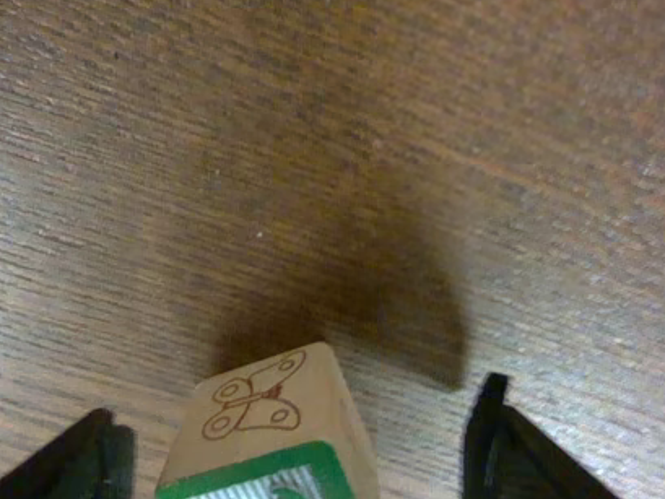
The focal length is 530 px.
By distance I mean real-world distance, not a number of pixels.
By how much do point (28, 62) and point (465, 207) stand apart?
82 millimetres

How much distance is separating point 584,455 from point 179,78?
0.11 metres

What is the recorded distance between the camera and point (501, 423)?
8.6 cm

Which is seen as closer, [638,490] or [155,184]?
[155,184]

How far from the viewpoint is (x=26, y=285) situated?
0.10 metres

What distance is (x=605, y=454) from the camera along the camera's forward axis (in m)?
0.12

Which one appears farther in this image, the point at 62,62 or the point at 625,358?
the point at 625,358

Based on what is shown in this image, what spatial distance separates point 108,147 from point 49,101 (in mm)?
13

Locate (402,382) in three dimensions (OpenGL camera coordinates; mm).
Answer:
(14, -27, -109)

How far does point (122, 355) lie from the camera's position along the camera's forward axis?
0.347 feet

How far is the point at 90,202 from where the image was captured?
0.10 meters

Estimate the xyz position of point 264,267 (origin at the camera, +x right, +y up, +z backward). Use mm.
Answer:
(-13, -3, -101)

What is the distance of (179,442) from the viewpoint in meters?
0.09

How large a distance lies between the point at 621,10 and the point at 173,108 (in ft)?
0.25

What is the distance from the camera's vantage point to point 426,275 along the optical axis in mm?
102

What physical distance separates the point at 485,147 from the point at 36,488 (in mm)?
86

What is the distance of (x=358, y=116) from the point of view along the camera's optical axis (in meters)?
0.09

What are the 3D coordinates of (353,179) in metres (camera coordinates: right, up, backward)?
(0.004, 0.013, -0.096)

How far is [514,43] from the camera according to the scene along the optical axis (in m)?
0.09

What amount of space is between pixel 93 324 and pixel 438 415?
73 mm

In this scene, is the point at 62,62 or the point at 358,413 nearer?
the point at 62,62
